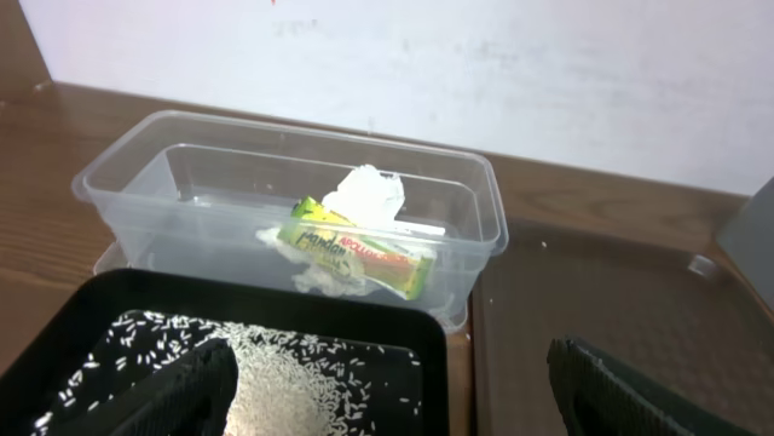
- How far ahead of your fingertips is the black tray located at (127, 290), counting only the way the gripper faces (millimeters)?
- 182mm
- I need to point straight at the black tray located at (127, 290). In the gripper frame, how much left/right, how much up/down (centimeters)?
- 20.8cm to the left and 11.5cm down
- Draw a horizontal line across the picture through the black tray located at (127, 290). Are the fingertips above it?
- no
